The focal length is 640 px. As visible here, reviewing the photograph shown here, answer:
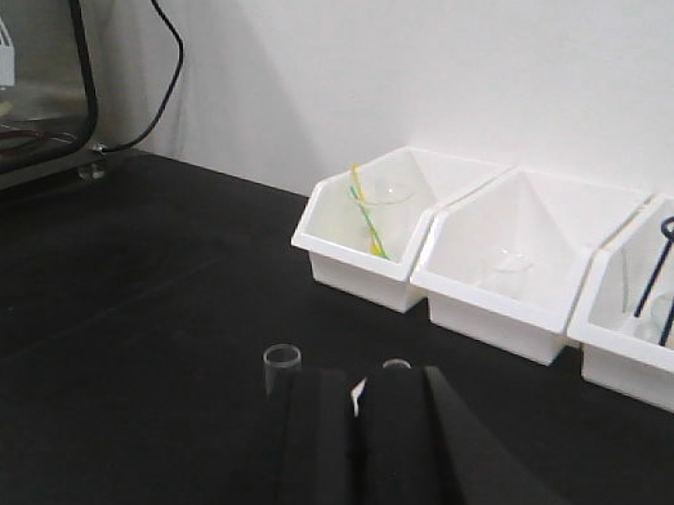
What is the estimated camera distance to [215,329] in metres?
0.709

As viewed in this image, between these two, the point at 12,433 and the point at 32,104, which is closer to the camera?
the point at 12,433

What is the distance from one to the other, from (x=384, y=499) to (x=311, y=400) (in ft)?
0.080

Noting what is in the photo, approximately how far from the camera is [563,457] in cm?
51.7

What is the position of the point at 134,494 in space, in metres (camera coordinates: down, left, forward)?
(0.182, 0.152, 0.491)

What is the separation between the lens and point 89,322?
72.7 centimetres

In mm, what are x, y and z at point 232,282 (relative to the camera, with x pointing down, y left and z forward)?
(38, 131, 811)

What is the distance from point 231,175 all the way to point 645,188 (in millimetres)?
684

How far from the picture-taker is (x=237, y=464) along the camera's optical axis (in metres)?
0.089

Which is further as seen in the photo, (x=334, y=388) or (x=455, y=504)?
(x=334, y=388)

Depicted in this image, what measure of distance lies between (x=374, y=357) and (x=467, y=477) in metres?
0.566

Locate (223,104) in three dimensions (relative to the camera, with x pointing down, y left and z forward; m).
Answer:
(-0.248, 0.190, 1.076)

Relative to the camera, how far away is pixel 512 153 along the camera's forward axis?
780 mm

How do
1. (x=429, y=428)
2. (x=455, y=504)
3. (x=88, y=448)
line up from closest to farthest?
1. (x=455, y=504)
2. (x=429, y=428)
3. (x=88, y=448)

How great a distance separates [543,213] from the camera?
0.766 m

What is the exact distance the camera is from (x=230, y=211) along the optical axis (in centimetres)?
102.1

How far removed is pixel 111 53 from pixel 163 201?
0.996 feet

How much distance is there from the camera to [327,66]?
2.994ft

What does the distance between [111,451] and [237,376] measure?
0.439 feet

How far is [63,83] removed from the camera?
1.023 m

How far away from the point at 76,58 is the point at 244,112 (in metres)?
0.268

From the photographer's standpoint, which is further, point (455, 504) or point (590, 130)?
point (590, 130)

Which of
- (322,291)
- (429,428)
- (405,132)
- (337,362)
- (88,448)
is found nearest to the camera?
(429,428)
